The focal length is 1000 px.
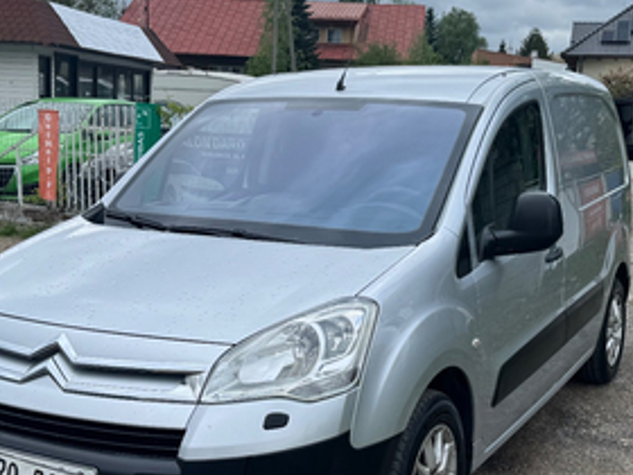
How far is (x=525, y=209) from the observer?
367cm

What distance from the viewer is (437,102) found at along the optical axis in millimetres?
4187

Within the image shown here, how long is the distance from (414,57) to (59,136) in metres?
40.4

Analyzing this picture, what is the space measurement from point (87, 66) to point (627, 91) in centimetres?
2801

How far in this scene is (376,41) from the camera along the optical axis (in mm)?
54591

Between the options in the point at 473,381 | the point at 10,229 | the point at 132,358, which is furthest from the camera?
the point at 10,229

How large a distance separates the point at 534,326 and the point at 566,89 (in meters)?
1.52

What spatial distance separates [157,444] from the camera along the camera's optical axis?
284cm

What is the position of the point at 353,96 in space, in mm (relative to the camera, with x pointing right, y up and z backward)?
(165, 618, -4364)

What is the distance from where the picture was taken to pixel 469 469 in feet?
12.0

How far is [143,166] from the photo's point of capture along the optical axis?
14.9 feet

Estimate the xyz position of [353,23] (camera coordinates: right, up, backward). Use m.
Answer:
(2.08, 11.77, -55.09)

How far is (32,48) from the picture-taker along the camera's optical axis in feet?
83.8

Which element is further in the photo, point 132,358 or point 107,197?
point 107,197

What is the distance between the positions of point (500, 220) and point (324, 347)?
129cm

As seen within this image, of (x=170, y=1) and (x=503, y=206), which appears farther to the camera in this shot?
(x=170, y=1)

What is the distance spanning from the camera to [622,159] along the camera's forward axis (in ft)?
20.5

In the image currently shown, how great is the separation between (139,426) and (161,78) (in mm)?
26311

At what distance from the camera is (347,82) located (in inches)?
178

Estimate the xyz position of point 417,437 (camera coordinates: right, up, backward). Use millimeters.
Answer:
(325, -643, -3185)

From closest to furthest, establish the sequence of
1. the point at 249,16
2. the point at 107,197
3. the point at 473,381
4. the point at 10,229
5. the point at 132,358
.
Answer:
the point at 132,358
the point at 473,381
the point at 107,197
the point at 10,229
the point at 249,16

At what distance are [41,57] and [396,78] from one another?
75.3 ft
